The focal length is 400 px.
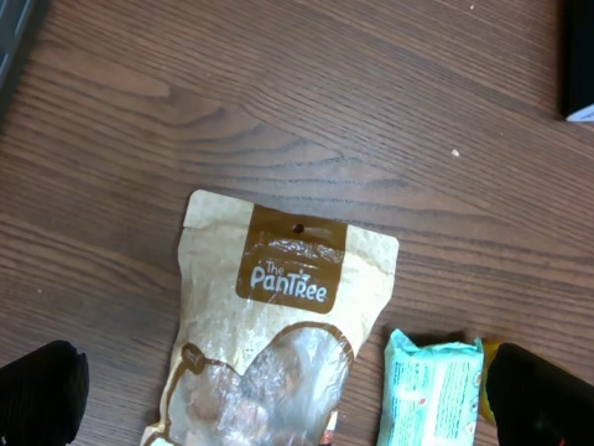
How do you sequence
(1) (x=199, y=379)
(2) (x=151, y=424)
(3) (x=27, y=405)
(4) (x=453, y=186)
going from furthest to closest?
(4) (x=453, y=186), (2) (x=151, y=424), (1) (x=199, y=379), (3) (x=27, y=405)

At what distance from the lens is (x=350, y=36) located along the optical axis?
298 mm

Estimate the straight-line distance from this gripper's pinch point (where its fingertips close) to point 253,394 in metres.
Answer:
0.194

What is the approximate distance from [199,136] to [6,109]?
0.128m

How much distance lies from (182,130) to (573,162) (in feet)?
1.025

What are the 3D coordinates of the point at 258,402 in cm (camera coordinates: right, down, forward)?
(-2.7, 12.2, 27.1)

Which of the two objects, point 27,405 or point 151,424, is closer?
point 27,405

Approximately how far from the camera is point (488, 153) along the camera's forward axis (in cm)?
32.3

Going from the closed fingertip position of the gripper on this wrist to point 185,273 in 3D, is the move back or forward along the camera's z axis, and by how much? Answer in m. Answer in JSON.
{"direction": "forward", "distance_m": 0.175}

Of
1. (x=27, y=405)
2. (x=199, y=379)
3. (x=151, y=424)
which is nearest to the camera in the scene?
(x=27, y=405)

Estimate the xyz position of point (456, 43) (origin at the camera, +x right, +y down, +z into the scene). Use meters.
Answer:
(0.121, -0.137, 0.313)

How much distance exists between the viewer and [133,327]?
0.926 ft

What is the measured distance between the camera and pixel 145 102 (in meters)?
0.274

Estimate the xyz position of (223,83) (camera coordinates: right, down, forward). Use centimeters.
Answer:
(-5.3, -9.9, 28.3)

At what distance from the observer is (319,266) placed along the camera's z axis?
0.277 m

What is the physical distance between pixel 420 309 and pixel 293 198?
133 mm

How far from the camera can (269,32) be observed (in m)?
0.287

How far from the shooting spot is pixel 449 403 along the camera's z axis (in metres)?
0.300

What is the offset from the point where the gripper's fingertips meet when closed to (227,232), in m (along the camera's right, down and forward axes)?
(-0.041, -0.028, 0.175)

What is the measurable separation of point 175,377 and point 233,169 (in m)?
0.150

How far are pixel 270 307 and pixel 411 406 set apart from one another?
0.432ft

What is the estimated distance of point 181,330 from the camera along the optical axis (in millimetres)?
272

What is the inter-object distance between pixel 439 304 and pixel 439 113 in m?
0.149

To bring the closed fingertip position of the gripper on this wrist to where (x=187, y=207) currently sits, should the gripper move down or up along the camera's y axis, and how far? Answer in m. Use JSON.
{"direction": "up", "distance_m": 0.045}

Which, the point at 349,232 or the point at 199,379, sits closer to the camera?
the point at 199,379

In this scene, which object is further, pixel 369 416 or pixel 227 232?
pixel 369 416

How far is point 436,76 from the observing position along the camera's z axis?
31.2 centimetres
